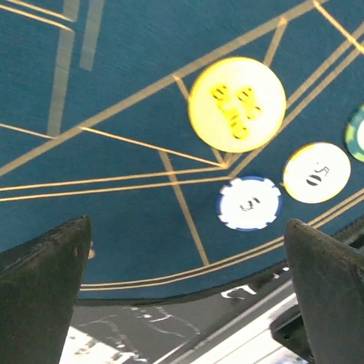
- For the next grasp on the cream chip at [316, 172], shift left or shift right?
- right
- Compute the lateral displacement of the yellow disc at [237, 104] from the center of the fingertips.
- right 0.027 m
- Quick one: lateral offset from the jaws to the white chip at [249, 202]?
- right 0.039 m
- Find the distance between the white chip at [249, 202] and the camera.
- ~0.207 m
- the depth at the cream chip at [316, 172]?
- ~0.200 m
